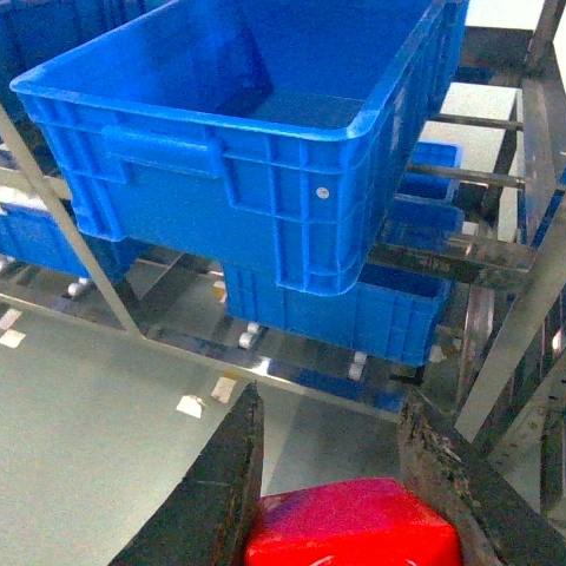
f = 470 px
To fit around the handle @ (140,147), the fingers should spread 0.03m.
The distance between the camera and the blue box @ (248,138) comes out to 0.35m.
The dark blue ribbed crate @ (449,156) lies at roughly 1.18m from the camera.
